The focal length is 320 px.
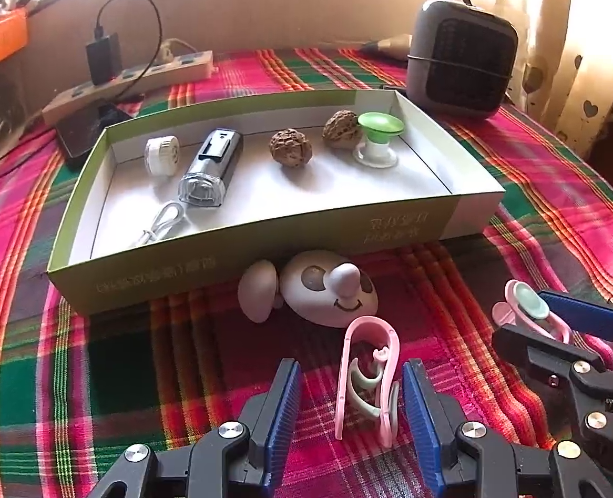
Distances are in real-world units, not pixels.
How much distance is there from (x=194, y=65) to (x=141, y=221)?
10.96 inches

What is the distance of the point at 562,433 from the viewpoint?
98 mm

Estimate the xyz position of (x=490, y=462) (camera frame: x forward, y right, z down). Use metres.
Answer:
(0.054, 0.041, 0.049)

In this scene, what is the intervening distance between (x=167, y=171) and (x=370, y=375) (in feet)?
0.585

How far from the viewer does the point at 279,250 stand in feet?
0.475

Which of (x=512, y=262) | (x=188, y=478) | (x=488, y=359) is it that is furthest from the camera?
(x=512, y=262)

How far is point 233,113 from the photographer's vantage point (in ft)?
0.763

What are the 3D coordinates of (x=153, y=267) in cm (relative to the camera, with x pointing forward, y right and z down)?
(12.8, -6.6, 0.6)

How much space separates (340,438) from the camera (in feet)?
0.346

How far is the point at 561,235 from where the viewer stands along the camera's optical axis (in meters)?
0.193

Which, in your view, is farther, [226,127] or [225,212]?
[226,127]

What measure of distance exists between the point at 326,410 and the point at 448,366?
2.28 inches

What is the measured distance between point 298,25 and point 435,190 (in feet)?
1.542

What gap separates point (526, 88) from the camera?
15.62 inches

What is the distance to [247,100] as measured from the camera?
229 mm

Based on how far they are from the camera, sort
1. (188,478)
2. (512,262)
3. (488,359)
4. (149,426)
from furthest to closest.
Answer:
(512,262), (488,359), (149,426), (188,478)

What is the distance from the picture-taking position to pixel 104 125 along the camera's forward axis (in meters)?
0.267

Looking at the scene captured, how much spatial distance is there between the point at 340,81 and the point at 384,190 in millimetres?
235

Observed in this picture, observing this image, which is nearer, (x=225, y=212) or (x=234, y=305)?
(x=234, y=305)

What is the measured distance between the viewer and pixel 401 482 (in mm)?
93

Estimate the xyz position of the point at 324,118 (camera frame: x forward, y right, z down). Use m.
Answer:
(0.257, 0.012, -0.110)

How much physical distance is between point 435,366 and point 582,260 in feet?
0.529

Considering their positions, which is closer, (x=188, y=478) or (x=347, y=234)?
(x=188, y=478)
